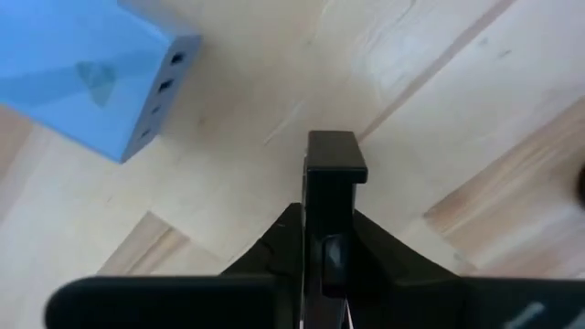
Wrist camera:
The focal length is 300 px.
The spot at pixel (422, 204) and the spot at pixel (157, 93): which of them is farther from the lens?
The spot at pixel (422, 204)
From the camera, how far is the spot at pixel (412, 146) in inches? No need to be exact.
4 in
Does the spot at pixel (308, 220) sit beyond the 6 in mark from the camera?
No
